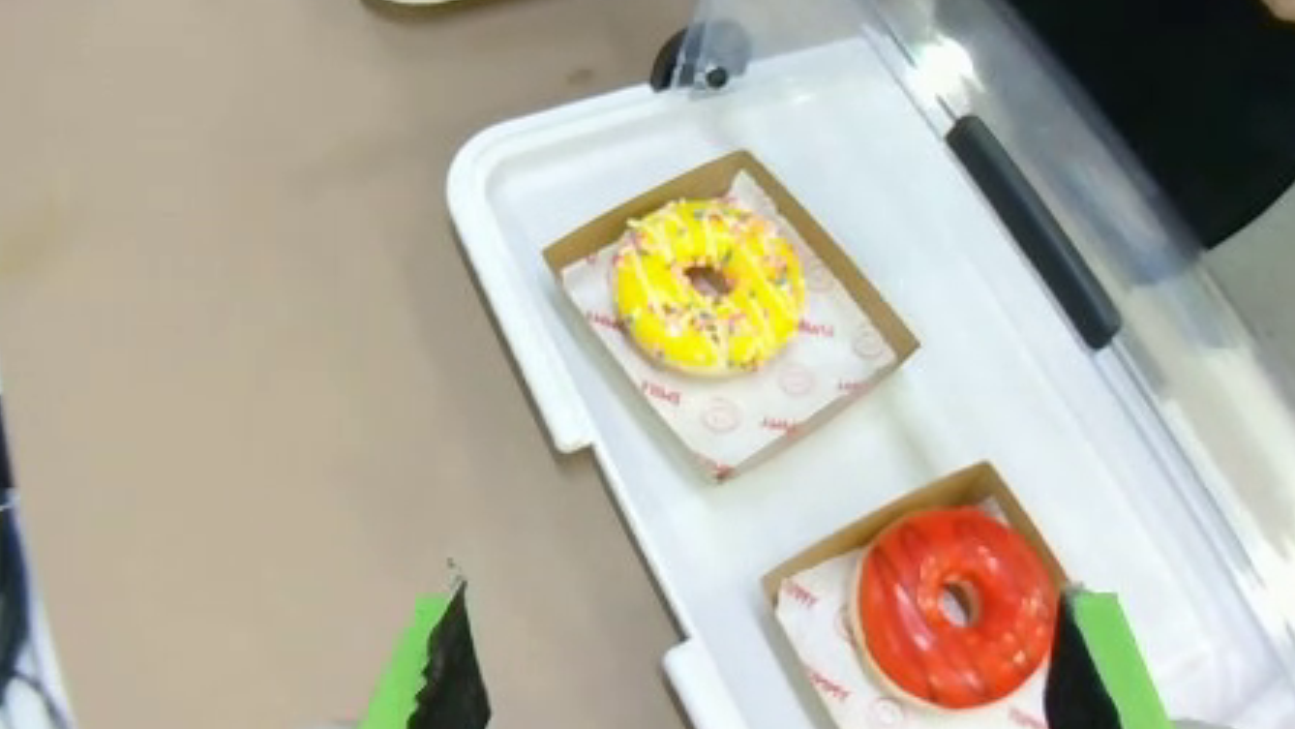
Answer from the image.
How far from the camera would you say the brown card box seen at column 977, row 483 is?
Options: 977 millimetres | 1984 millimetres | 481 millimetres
481 millimetres

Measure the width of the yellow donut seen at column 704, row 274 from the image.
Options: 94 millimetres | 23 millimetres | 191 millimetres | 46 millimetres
94 millimetres

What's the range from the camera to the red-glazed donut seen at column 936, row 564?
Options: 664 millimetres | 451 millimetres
451 millimetres

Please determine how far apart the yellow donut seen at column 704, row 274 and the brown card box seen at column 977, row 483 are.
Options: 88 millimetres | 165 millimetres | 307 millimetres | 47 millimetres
165 millimetres

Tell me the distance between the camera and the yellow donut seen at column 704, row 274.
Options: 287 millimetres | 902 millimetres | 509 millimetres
509 millimetres

